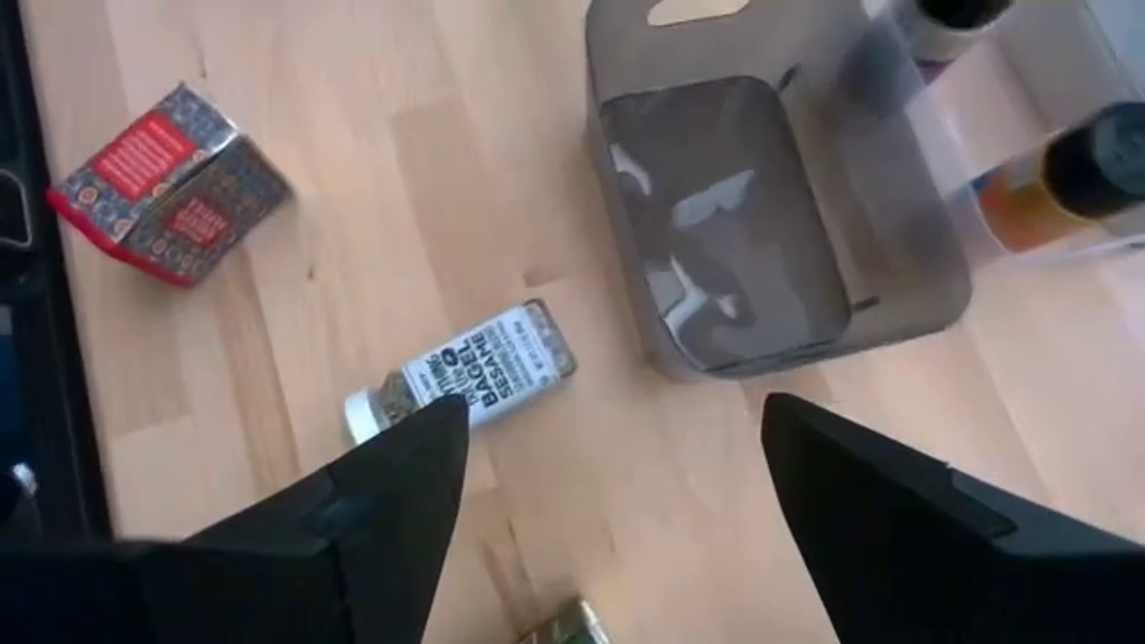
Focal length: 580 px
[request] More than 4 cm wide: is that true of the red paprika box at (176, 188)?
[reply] Yes.
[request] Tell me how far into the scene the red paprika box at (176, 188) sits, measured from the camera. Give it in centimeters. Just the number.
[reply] 26.2
